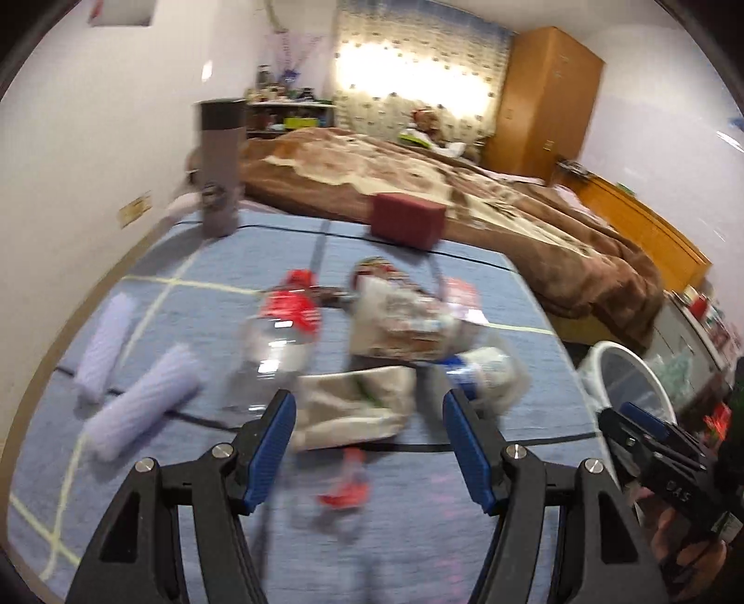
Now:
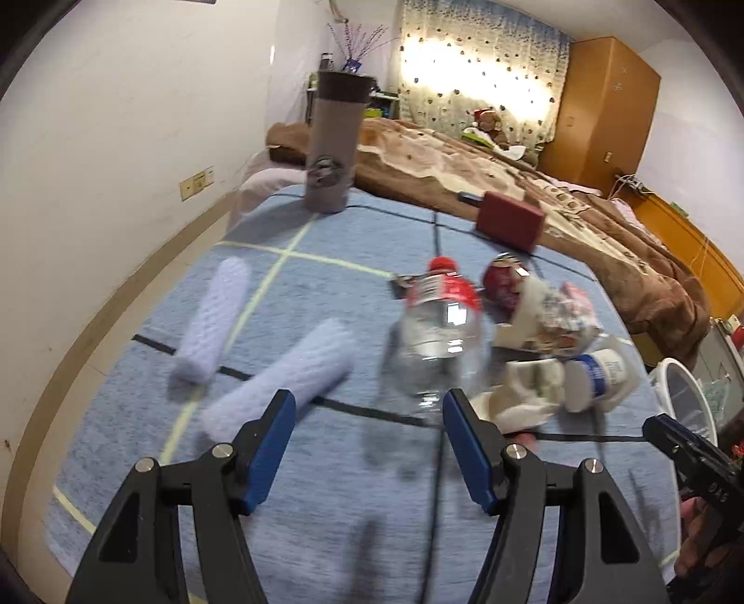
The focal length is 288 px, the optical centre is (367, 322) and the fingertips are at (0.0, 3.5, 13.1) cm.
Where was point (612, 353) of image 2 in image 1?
[495, 351]
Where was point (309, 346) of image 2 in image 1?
[161, 368]
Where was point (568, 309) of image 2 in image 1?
[423, 309]
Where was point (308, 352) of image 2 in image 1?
[159, 372]
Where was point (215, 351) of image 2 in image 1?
[103, 376]
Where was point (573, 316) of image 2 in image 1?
[429, 316]
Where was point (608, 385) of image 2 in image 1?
[483, 388]
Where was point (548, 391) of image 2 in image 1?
[392, 401]
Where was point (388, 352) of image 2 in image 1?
[239, 369]
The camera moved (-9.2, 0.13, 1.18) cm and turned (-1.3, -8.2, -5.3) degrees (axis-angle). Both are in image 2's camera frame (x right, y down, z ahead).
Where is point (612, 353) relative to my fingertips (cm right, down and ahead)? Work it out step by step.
In image 1: (495, 351)
Lens distortion: too large to triangulate
Depth ≈ 18.9 cm
Right of the camera ≈ 22.2 cm
Down from the camera ≈ 2.8 cm
Offset = (right, down, depth) − fingertips = (22.2, 2.8, 18.9) − (0.0, 3.5, 13.1) = (22.2, -0.7, 5.8) cm
Between the fingers? no
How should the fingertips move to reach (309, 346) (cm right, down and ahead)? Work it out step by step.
In image 1: (161, 368)
Lens distortion: too large to triangulate
Depth ≈ 17.1 cm
Right of the camera = (x − centre x) × depth ÷ focal length = (309 − 367) × 17.1 ÷ 288 = -3.4 cm
Down from the camera = (y − centre y) × depth ÷ focal length = (346 − 322) × 17.1 ÷ 288 = 1.4 cm
Offset = (right, down, depth) − fingertips = (-3.4, 1.4, 17.1) − (0.0, 3.5, 13.1) = (-3.4, -2.1, 4.0) cm
Between the fingers? no
